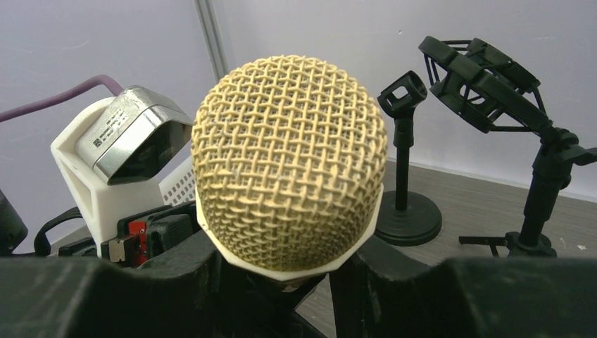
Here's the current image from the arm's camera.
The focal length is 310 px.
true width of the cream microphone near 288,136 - 5 centimeters.
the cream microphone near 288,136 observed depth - 7 centimeters.
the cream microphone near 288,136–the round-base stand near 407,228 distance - 39 centimeters.
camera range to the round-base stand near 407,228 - 42 centimeters.
